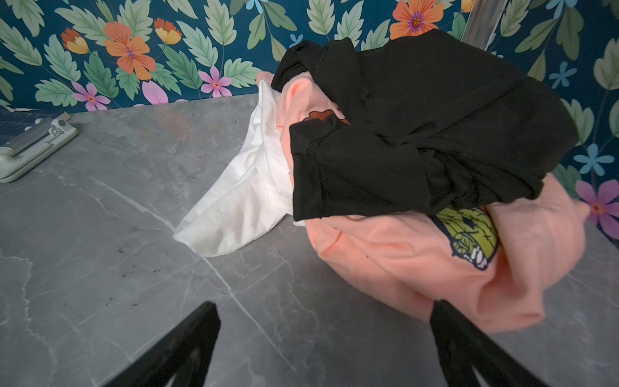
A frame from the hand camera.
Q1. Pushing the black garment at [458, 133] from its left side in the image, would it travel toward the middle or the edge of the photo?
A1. the edge

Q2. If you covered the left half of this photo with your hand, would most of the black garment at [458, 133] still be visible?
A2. yes

